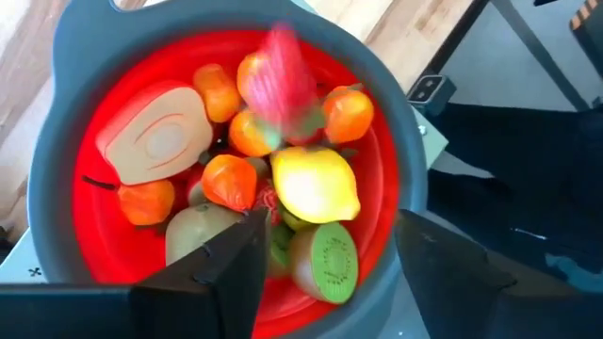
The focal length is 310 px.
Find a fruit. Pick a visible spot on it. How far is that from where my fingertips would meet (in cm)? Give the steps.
Where the fingertips would meet: at (331, 225), depth: about 11.0 cm
Fruit: at (311, 184), depth: about 16.6 cm
Forward = object depth - fingertip depth = 16.6 - 11.0 = 5.6 cm
Right of the fingertips: about -0.6 cm
Down from the fingertips: about -1.3 cm
Distance = sqrt(forward^2 + right^2 + down^2) = sqrt(5.6^2 + (-0.6)^2 + (-1.3)^2) = 5.8 cm
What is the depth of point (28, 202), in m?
0.134
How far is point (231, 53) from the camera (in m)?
0.162
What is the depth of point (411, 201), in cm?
18.7
